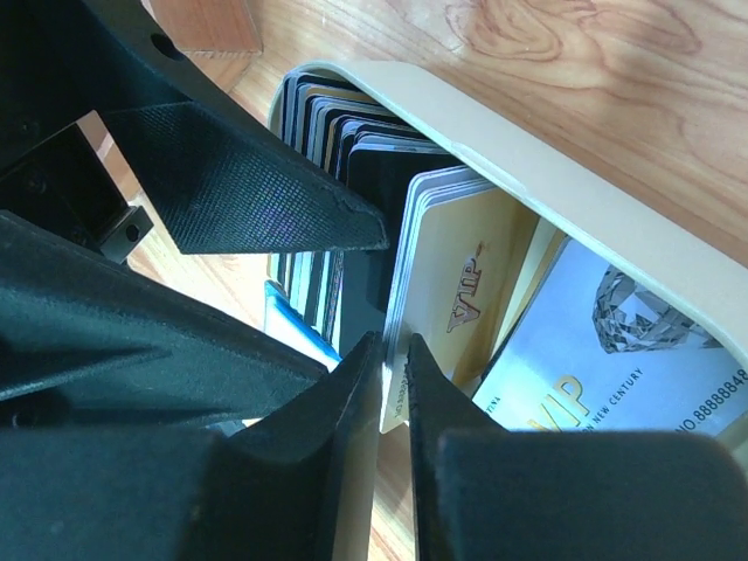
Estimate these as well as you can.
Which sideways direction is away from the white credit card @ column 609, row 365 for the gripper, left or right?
Left.
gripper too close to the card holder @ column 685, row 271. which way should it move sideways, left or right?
Left.
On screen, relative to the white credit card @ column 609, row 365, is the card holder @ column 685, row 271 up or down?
Up.
